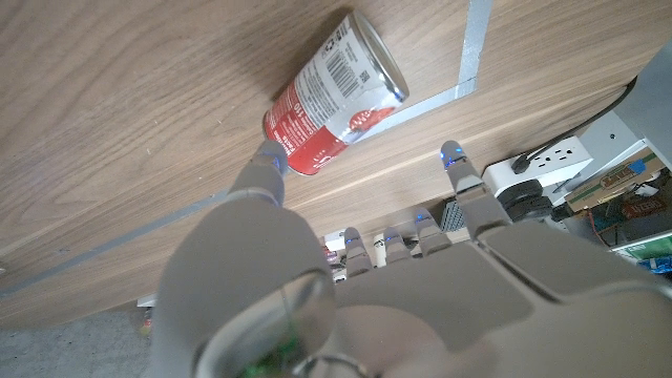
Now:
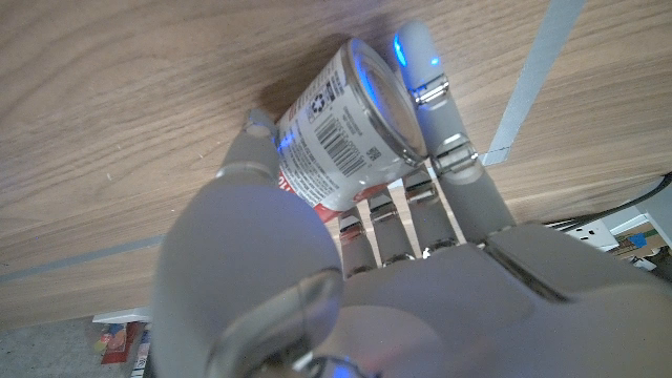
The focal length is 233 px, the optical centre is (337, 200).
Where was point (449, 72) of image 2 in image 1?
[410, 15]
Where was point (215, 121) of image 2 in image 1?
[229, 87]
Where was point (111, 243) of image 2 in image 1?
[151, 217]
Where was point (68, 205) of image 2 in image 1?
[118, 183]
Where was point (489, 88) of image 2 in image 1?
[446, 24]
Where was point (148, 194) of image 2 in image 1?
[180, 164]
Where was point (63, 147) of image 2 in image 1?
[114, 128]
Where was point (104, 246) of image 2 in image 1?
[146, 221]
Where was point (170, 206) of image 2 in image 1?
[198, 174]
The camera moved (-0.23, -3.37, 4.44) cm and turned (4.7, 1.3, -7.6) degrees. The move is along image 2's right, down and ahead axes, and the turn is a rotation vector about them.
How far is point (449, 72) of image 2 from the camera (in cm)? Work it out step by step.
Match in image 1: (410, 15)
Lens distortion: small, but non-square pixels can throw off triangulation
Estimated depth ≈ 14.2 cm
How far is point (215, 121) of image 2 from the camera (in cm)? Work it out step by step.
Match in image 1: (229, 87)
Lens distortion: small, but non-square pixels can throw off triangulation
Estimated depth ≈ 15.6 cm
